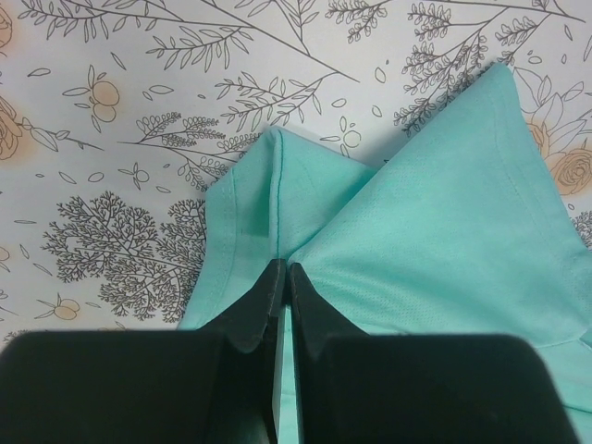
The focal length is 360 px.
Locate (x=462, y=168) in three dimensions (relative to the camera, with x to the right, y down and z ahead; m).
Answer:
(0.083, -0.027, 0.173)

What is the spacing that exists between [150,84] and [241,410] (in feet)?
0.448

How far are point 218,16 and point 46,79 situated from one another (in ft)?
0.235

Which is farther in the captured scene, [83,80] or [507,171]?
[507,171]

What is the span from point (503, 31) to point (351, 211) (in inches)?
3.92

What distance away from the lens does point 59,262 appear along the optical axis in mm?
179

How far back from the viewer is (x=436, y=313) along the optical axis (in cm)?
20.2

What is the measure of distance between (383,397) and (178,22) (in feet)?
0.489

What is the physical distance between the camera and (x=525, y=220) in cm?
19.4

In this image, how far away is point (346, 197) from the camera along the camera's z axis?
17.4 centimetres

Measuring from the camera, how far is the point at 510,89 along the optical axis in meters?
0.160

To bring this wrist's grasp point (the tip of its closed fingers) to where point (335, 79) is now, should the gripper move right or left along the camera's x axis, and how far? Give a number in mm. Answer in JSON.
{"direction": "right", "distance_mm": 21}

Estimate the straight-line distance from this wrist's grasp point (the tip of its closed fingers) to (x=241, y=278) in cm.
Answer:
4.7

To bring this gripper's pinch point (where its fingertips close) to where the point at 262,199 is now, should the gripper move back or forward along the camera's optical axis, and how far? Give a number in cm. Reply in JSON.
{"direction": "forward", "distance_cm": 2.1}

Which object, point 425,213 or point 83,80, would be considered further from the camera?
point 425,213

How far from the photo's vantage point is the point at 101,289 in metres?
0.190

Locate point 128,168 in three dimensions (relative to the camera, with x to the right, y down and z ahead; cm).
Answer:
(-7.2, -2.5, 16.1)

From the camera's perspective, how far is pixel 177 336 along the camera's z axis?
33mm

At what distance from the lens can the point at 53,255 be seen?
0.580 feet

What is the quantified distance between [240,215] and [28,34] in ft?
0.351

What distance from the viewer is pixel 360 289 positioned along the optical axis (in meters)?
0.187

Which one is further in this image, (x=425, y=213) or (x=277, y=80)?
(x=425, y=213)

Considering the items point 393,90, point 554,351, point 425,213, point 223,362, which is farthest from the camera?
point 554,351

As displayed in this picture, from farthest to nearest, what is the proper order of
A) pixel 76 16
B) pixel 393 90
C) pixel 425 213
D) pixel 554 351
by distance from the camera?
pixel 554 351 > pixel 425 213 > pixel 393 90 > pixel 76 16

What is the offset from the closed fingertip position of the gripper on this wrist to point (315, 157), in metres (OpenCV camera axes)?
(0.014, -0.049, 0.015)

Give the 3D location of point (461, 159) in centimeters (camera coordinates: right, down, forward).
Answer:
(8.1, -3.1, 17.0)

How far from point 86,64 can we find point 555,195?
230 millimetres
